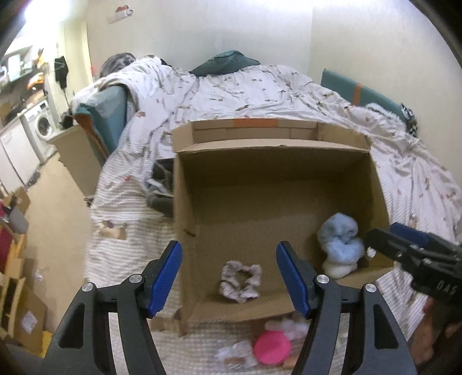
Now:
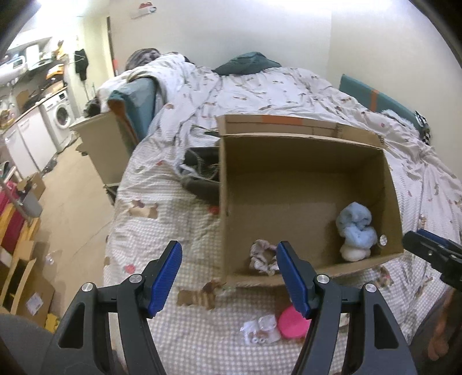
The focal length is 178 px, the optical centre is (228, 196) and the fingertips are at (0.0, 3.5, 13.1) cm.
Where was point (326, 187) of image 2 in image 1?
[305, 196]
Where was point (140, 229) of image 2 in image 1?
[111, 251]
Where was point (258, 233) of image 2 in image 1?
[229, 254]
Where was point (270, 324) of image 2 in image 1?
[246, 350]
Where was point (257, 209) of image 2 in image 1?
[227, 228]
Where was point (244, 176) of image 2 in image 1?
[212, 189]
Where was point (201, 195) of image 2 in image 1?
[168, 213]
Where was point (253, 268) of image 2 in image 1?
[222, 295]
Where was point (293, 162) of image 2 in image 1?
[265, 173]
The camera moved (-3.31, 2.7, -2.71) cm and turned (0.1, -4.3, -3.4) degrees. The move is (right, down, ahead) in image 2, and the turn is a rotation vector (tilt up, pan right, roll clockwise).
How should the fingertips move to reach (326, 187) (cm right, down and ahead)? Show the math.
Same point in image 1: (305, 196)
Lens distortion: too large to triangulate
Estimated depth ≈ 30.2 cm
Right of the camera ≈ 18.6 cm
Down from the camera ≈ -1.7 cm
From the fingertips = (right, down, depth) - fingertips = (18.6, -1.7, 30.2) - (0.0, 3.5, 13.1) = (18.6, -5.2, 17.1) cm
Between the fingers? no
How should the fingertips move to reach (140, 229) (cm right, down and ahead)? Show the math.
Same point in image 1: (111, 251)
Lens distortion: too large to triangulate
Estimated depth ≈ 30.6 cm
Right of the camera ≈ -16.9 cm
Down from the camera ≈ 6.4 cm
From the fingertips = (right, down, depth) - fingertips = (-16.9, 6.4, 30.6) - (0.0, 3.5, 13.1) = (-16.9, 2.9, 17.5) cm
Between the fingers? no
